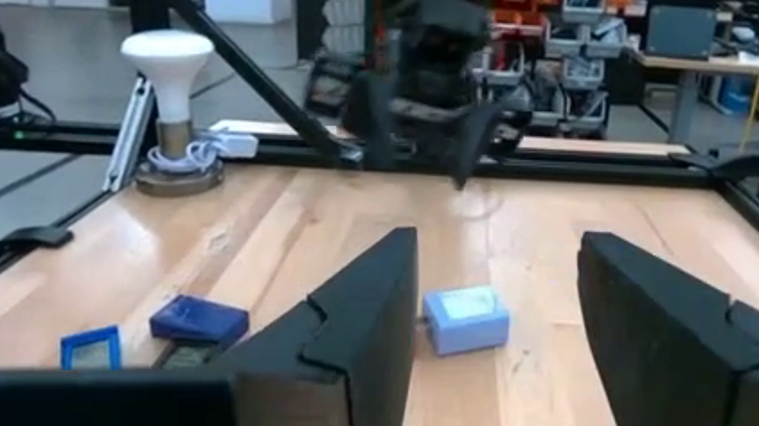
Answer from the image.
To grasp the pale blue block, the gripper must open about 2 inches.
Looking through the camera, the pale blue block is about 17 inches away.
